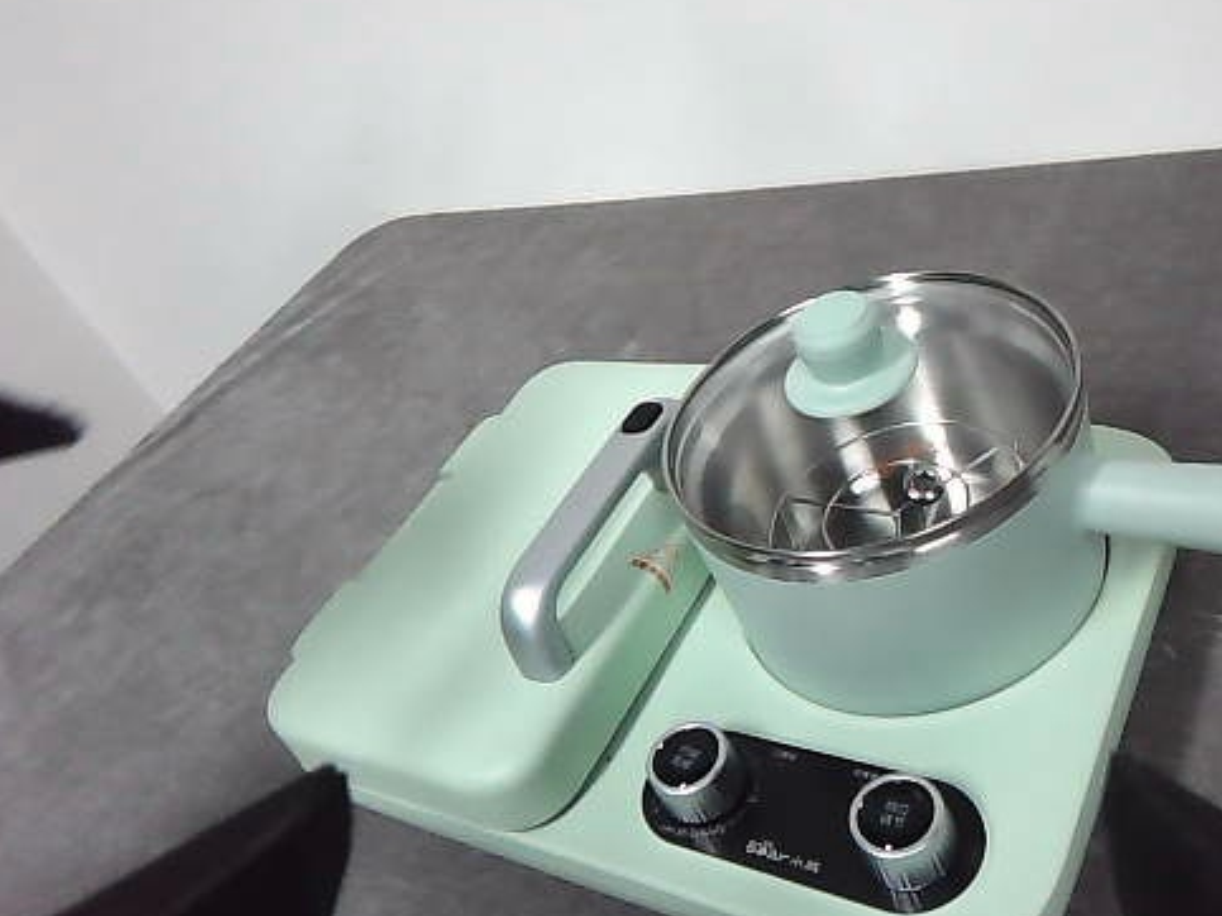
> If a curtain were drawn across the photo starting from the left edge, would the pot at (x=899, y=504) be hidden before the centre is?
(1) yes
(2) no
(2) no
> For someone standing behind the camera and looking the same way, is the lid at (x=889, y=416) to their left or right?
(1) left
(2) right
(2) right
